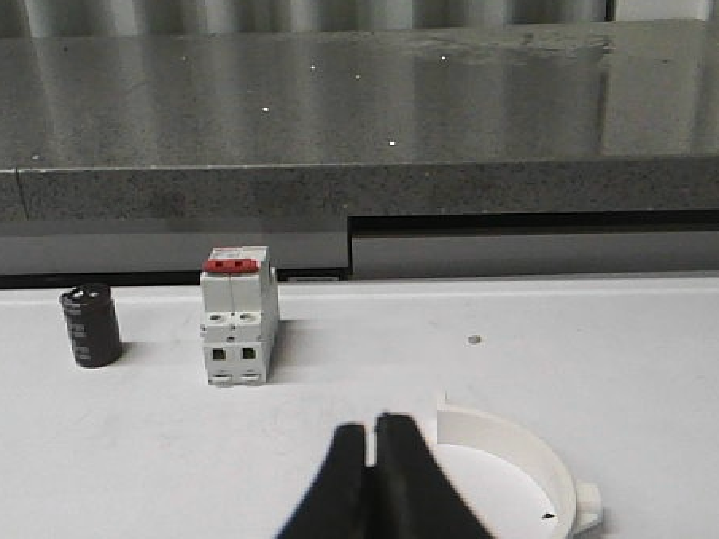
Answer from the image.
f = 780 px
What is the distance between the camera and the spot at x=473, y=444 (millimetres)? Depth: 415 millimetres.
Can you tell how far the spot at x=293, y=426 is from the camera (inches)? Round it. Roughly 17 inches from the viewpoint.
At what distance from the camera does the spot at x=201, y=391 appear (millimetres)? 472 millimetres from the camera.
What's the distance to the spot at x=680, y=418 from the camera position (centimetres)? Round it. Depth: 43 centimetres.
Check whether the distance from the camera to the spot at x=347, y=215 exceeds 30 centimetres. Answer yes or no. Yes
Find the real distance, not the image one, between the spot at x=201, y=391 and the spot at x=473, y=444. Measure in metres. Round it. About 0.17 metres.
